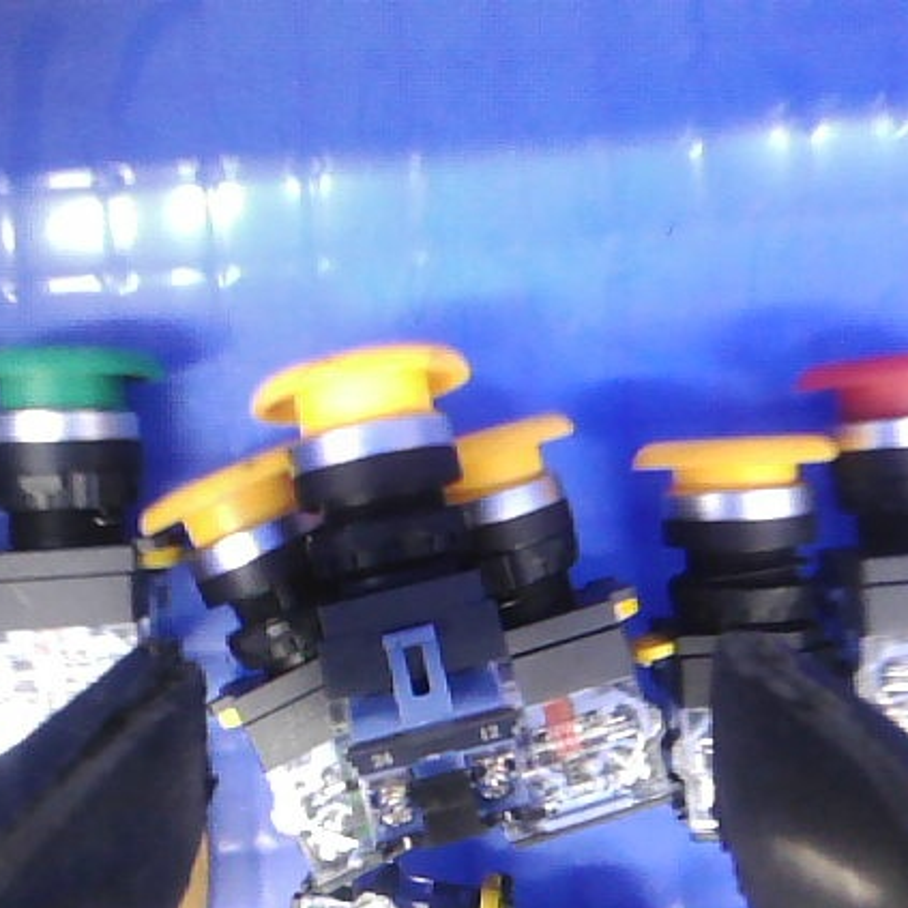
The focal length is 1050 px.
For my lab report, what is the width of the yellow button at pixel [383, 381] (millimetres)?
roughly 11 mm
Please estimate the real-world length of the yellow button at pixel [383, 381], taking its longest visible dimension. Report lengths in millimetres.
It's about 37 mm long.
